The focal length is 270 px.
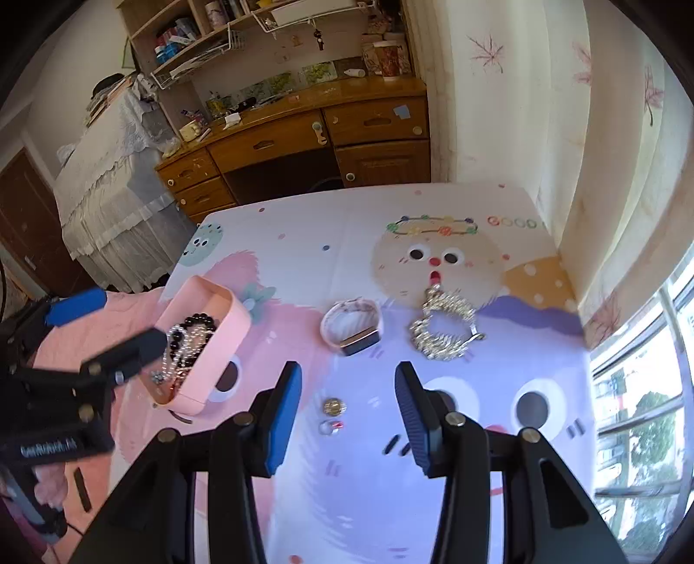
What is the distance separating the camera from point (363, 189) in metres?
0.442

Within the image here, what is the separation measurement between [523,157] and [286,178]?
0.876 meters

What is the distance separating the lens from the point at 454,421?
0.238 feet

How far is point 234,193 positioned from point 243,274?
2.763ft

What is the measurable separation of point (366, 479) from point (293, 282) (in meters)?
0.257

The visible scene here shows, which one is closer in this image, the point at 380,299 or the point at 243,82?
the point at 380,299

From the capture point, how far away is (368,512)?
0.185 m

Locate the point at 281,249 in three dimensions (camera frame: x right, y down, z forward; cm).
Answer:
(-10.4, -7.7, 39.9)

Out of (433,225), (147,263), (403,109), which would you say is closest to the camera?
(433,225)

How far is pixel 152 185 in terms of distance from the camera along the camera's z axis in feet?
3.181

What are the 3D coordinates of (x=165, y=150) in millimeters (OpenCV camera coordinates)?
(-834, -681, 859)

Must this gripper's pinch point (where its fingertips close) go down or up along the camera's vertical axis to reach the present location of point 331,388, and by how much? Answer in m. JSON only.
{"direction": "down", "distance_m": 0.056}

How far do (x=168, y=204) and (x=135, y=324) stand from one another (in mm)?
822

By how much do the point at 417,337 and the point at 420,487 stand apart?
151 mm

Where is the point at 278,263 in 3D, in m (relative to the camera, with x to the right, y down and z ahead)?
(-0.104, -0.053, 0.383)

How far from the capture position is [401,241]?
35.2 cm

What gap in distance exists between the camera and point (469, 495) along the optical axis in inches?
1.74

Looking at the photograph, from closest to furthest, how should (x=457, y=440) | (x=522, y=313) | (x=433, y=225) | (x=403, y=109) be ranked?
(x=457, y=440)
(x=522, y=313)
(x=433, y=225)
(x=403, y=109)

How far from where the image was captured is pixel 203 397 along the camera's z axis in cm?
27.8

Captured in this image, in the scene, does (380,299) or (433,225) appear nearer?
(380,299)

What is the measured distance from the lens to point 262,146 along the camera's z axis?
0.830 m

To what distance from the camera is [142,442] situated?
262mm

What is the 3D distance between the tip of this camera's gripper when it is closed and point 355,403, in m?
0.137

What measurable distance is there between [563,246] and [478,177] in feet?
0.687

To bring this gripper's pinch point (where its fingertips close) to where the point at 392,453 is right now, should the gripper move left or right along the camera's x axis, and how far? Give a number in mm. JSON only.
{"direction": "right", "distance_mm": 40}

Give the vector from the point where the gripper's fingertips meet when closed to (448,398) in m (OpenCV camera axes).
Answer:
(0.096, 0.059, 0.101)

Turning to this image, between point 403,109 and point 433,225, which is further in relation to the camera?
point 403,109
